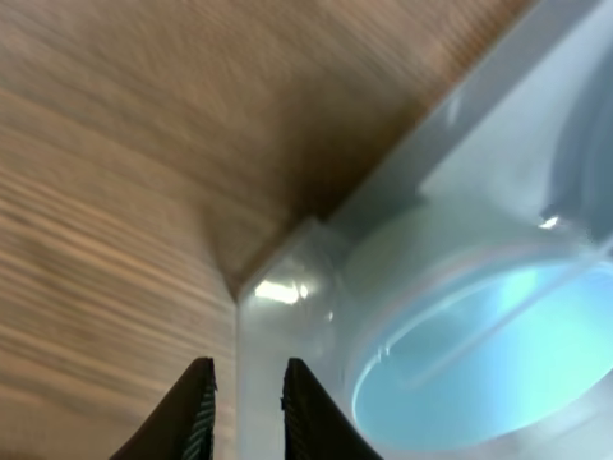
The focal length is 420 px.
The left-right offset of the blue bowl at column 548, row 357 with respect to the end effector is 13 cm to the right.
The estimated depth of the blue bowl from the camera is 18 cm.
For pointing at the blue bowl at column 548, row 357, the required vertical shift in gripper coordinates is down.
